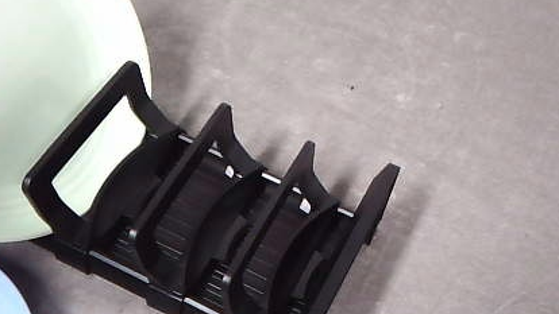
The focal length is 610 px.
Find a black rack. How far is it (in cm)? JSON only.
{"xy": [277, 252], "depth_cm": 38.3}
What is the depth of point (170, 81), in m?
0.464
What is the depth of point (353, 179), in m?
0.435
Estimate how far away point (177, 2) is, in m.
0.501
